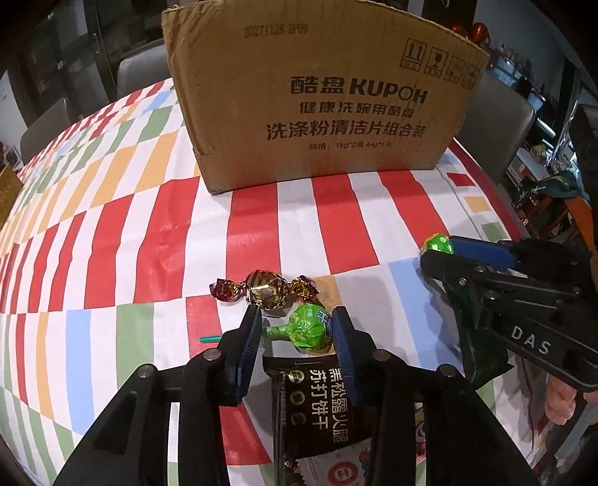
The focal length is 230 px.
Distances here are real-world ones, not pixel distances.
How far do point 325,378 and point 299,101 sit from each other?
159 millimetres

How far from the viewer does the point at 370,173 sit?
19.7 centimetres

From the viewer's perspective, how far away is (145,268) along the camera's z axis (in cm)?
14.6

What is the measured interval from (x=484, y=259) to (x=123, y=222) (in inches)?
11.65

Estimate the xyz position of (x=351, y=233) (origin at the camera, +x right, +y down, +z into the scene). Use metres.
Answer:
(0.040, -0.015, 0.165)

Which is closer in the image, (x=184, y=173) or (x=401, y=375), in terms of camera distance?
(x=401, y=375)

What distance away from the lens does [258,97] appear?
112 mm

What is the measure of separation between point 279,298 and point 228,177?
0.337 ft

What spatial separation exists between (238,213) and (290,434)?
0.152 meters

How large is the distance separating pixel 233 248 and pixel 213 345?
0.222 feet

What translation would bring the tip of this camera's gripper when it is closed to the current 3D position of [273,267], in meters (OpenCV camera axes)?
(-0.015, -0.026, 0.020)

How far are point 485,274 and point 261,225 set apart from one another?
5.85 inches

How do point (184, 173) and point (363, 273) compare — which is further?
point (184, 173)

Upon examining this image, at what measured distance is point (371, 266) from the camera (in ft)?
0.502

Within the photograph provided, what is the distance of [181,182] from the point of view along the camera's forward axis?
189 millimetres

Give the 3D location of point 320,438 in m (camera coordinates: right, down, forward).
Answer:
(0.012, 0.093, 0.088)

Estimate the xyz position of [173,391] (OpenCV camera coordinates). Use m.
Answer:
(-0.042, 0.047, 0.061)

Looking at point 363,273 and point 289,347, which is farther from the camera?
point 363,273

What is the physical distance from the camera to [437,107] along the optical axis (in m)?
0.131

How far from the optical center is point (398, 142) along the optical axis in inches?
6.56

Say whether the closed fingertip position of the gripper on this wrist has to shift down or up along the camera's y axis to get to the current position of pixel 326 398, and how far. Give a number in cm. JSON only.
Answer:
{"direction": "down", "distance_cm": 3.8}

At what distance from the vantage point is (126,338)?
121mm

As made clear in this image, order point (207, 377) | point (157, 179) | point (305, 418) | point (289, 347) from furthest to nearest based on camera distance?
1. point (157, 179)
2. point (289, 347)
3. point (305, 418)
4. point (207, 377)

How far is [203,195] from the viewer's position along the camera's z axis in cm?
18.0

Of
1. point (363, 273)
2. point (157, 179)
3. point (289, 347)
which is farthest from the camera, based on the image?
point (157, 179)

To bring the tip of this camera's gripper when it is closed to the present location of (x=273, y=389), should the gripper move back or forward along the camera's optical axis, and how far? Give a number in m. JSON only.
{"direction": "back", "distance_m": 0.022}

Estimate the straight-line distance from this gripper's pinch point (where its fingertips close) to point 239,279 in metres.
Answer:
0.044
